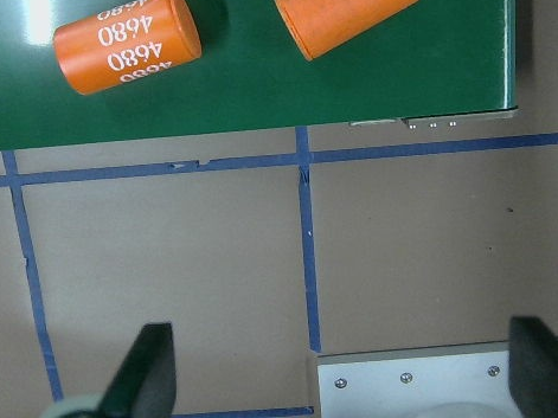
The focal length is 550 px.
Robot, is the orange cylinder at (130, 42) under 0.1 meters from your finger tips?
no
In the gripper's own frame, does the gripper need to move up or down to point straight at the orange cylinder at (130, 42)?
up
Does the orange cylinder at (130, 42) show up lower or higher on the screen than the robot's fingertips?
higher
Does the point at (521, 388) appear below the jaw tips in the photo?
yes
